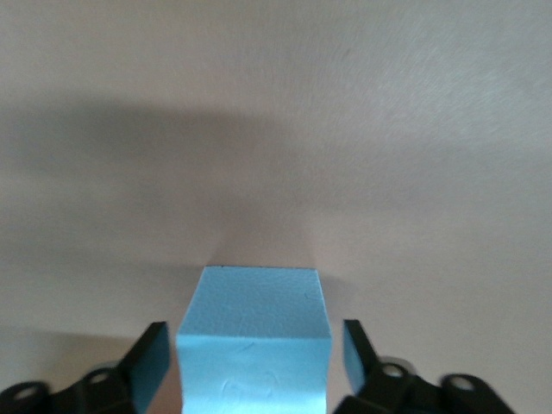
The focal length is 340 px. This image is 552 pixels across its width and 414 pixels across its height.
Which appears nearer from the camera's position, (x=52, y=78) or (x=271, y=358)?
(x=271, y=358)

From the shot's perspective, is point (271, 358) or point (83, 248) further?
point (83, 248)

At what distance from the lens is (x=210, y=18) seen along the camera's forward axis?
145 mm

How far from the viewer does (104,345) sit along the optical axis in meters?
0.194

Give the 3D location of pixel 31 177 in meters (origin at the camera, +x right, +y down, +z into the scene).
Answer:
(-0.123, -0.016, 0.165)

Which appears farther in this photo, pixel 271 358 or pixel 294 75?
pixel 294 75

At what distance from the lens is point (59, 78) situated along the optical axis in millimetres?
152

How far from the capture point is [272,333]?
0.125m

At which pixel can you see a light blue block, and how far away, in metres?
(255,336), 0.123 metres

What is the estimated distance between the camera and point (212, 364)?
4.91 inches

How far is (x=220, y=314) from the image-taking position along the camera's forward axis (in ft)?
0.443

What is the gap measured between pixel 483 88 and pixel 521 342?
0.488 ft

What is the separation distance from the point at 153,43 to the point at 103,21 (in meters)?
0.023

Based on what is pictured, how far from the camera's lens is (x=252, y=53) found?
0.150 m

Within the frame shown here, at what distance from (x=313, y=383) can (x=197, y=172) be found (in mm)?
107

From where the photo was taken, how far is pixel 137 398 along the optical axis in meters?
0.116

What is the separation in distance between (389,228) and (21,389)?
0.522 ft

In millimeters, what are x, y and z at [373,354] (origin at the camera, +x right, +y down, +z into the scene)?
(35, 53, 121)
